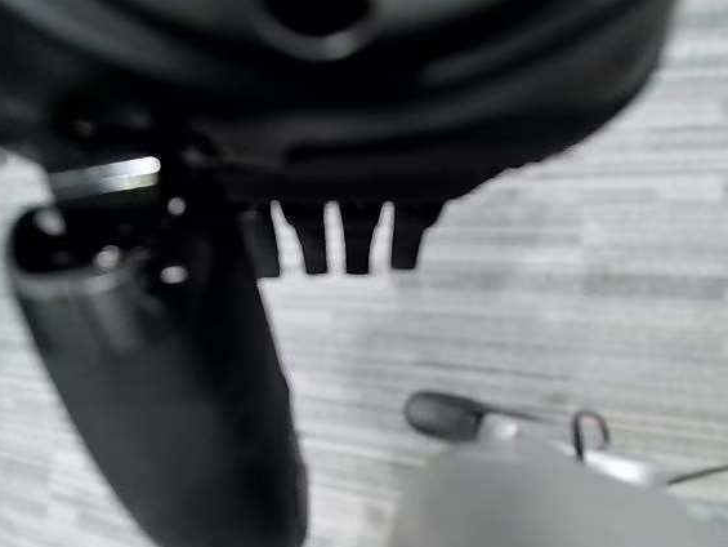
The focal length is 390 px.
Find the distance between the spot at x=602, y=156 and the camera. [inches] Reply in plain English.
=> The distance between the lens and the spot at x=602, y=156 is 23.3 inches.
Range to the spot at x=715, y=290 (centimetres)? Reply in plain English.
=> From where the picture was taken, the spot at x=715, y=290 is about 53.4 centimetres away.
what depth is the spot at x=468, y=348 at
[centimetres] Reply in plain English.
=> The spot at x=468, y=348 has a depth from the camera of 59.8 centimetres.
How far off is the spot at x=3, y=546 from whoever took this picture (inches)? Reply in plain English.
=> From where the picture was taken, the spot at x=3, y=546 is about 31.1 inches away.
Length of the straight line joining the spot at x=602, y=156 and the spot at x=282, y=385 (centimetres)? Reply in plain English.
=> Taking depth into account, the spot at x=602, y=156 and the spot at x=282, y=385 are 66.9 centimetres apart.
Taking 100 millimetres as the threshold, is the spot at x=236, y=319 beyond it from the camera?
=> No.
